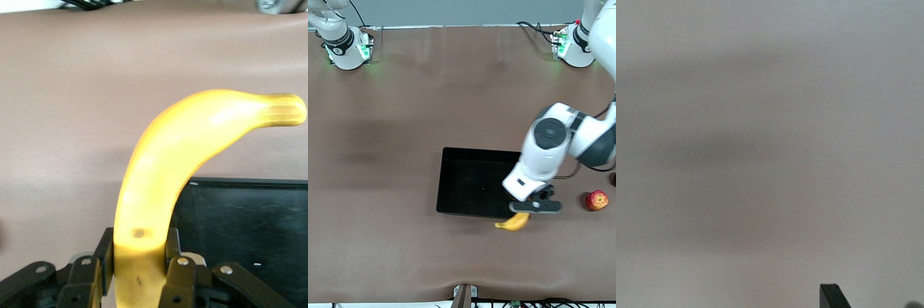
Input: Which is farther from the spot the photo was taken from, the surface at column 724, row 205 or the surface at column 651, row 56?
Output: the surface at column 724, row 205
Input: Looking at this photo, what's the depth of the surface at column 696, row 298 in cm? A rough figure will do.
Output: about 61 centimeters
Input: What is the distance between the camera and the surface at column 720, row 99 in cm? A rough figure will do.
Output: about 49 centimeters
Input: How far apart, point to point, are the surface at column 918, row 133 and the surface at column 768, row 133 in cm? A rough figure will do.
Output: about 19 centimeters
